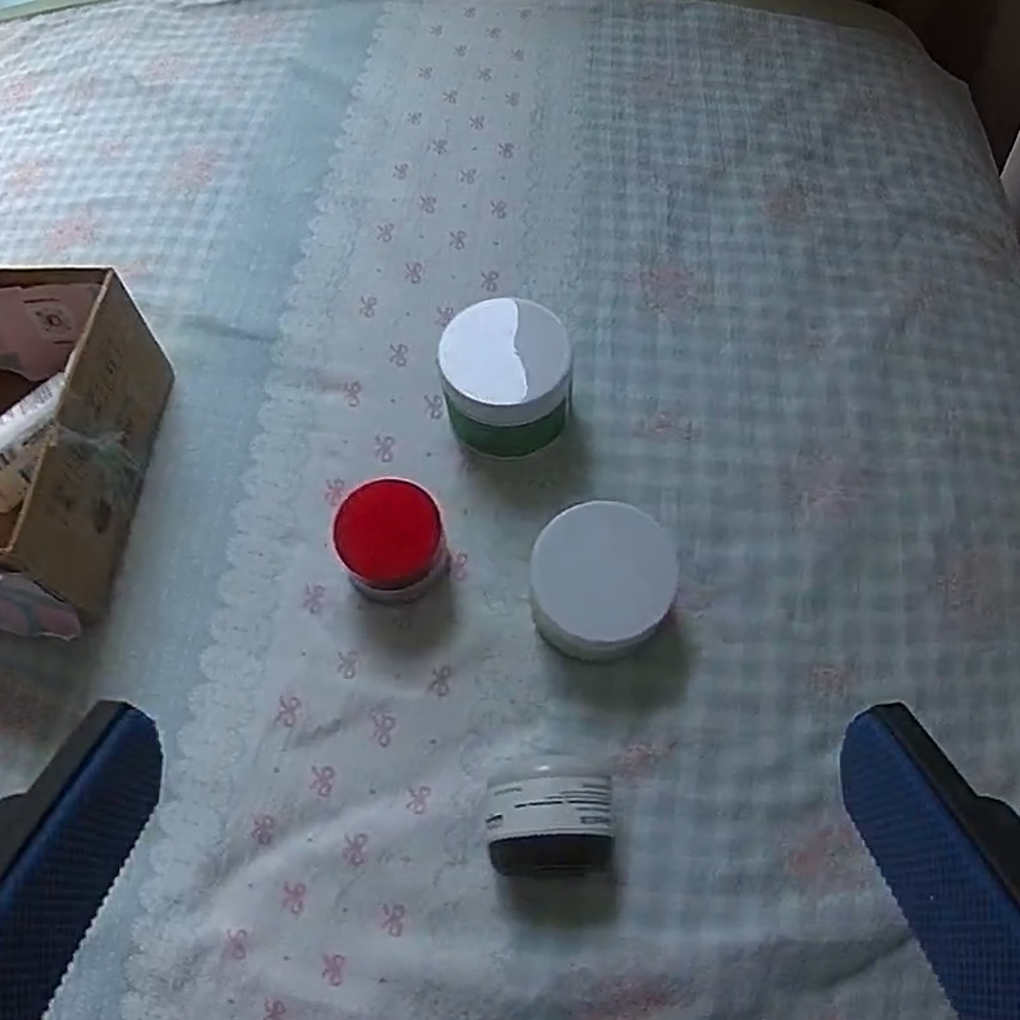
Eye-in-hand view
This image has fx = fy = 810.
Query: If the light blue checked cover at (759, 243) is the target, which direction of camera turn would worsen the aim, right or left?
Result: Left.
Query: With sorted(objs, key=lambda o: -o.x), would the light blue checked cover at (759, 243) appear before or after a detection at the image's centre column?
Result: Before.
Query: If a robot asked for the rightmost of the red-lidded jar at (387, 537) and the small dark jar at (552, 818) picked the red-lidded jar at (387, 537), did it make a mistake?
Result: Yes.
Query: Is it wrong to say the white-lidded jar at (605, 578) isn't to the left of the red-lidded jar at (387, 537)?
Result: No.
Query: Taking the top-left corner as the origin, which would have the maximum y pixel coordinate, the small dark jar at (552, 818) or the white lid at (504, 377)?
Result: The small dark jar.
